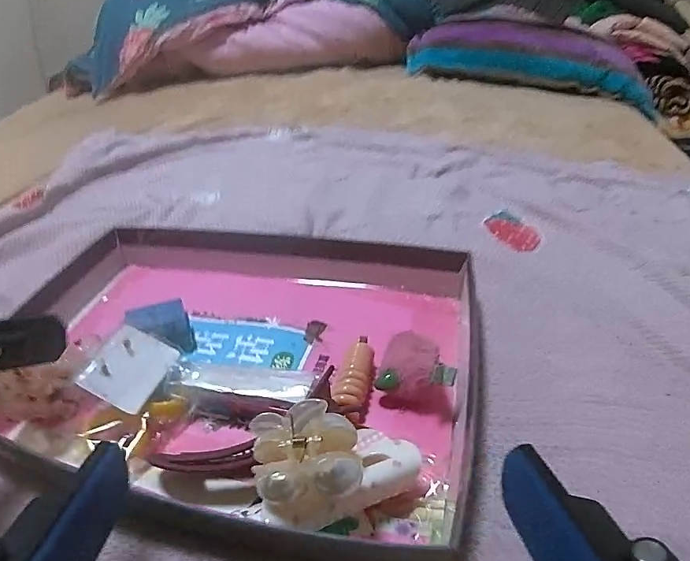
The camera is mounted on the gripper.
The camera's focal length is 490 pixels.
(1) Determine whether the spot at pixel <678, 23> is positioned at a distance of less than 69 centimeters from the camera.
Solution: No.
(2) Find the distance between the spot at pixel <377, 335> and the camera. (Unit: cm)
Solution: Approx. 32.1 centimeters.
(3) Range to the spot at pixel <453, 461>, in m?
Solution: Approx. 0.220 meters.
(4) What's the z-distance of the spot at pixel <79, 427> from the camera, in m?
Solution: Approx. 0.246 meters.
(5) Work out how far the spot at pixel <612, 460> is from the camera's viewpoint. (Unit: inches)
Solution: Approx. 8.6 inches.
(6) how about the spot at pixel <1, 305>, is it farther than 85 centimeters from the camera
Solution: No.
